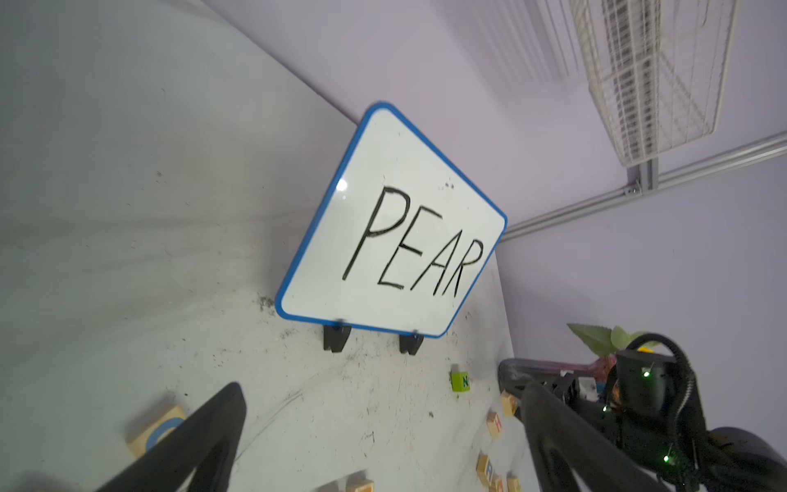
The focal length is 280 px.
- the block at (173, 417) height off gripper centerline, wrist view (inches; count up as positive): -4.0
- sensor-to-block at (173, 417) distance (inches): 7.6
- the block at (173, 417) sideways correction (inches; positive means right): -5.9
